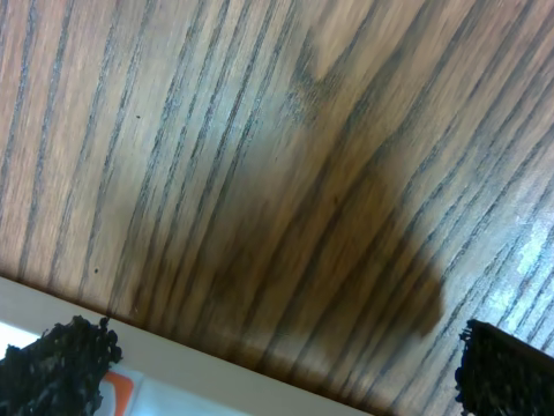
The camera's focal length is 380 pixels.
At what distance from the camera does the spot at (x=239, y=73) appear, in mm? Tell me briefly.
Approximately 98 millimetres.
What's the distance to the spot at (x=285, y=245) from the camera position, in mm? Answer in a sentence.
Its depth is about 108 millimetres.
For this image, is the spot at (x=52, y=322) less than 180 millimetres away from the camera?
Yep.
What's the distance between the spot at (x=425, y=264) and the spot at (x=285, y=245), in mm? Answer in a sentence.
My estimate is 40 millimetres.
